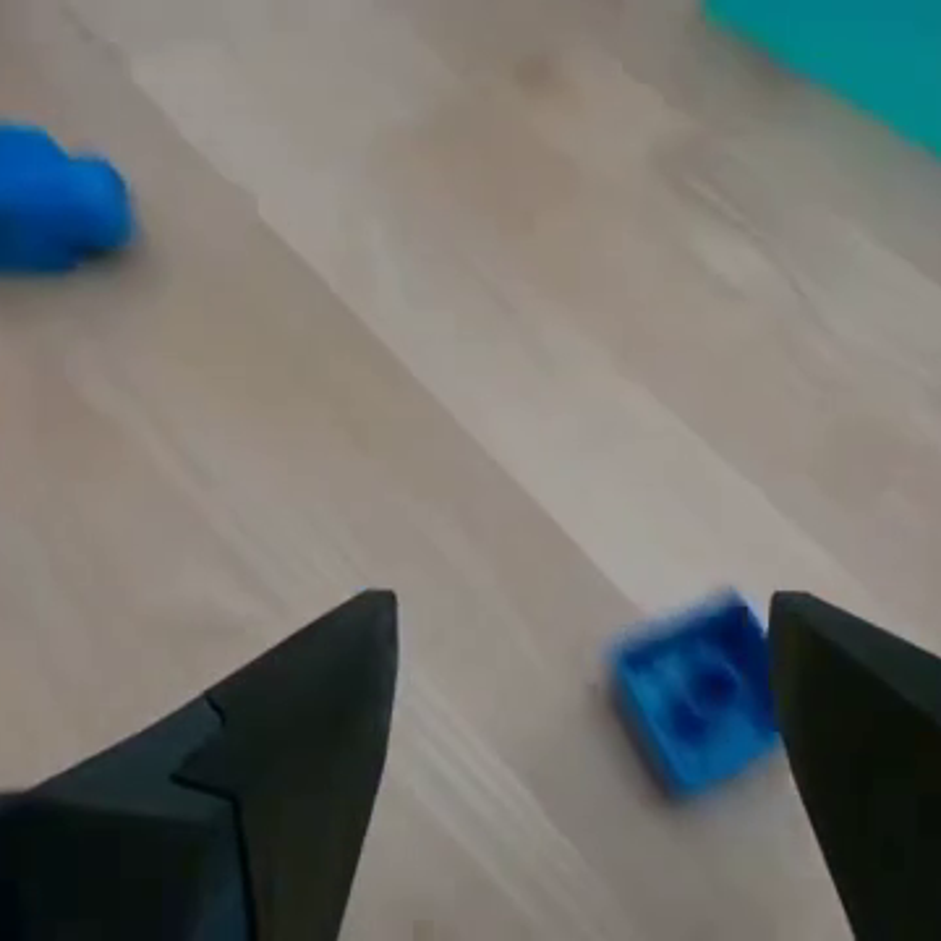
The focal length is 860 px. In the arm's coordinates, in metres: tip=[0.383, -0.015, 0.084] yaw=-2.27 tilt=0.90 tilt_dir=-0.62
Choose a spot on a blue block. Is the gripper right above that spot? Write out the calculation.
Blue block: at (691, 667)
Spot straight below the gripper: (593, 771)
Error right in the image ≈ 0.021 m
Error up in the image ≈ 0.017 m
Image right, in the arm's axes = (cos(yaw), sin(yaw)) = (cos(-2.27), sin(-2.27)) = (-0.644, -0.765)
Image up, in the arm's axes = (-sin(yaw), cos(yaw)) = (0.765, -0.644)
Move = error right × image right + error up × image up = 0.021 × (-0.644, -0.765) + 0.017 × (0.765, -0.644) = (-0.001, -0.027) m
Goal = tip + move = (0.383, -0.015) + (-0.001, -0.027) = (0.382, -0.042) m
Length of the move = √((-0.001)² + (-0.027)²) = 0.027 m
Lined up (within 0.02 m)? 0.027 ≥ 0.02, so no
